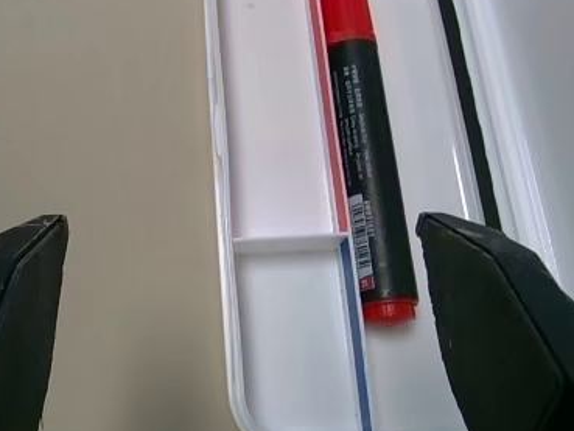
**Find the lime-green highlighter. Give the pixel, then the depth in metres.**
Not in view.

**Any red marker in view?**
Yes.

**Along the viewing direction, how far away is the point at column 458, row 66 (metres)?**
0.220

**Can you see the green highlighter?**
No.

